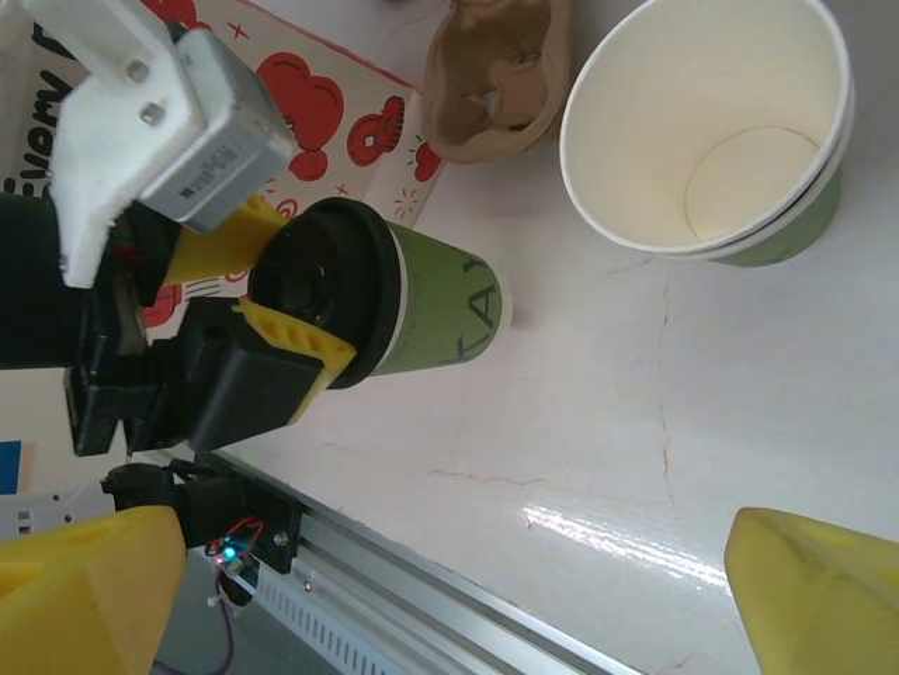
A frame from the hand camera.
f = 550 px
<question>To make the cup bump the black lid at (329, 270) by a sideways shove, should the shove go rightward or leftward, as the camera sees it?</question>
<answer>Leftward</answer>
<question>Someone sees this photo directly on a screen. Which half, left or right, should they look at to find the cup?</question>
<answer>Right</answer>
<question>If someone wants the gripper to touch the black lid, which way, left or right, should they move it in the camera's view?</question>
<answer>Left</answer>
<question>If the image were displayed upside down on a monitor, which of the black lid or the cup would a viewer see further up the screen?</question>
<answer>The black lid</answer>
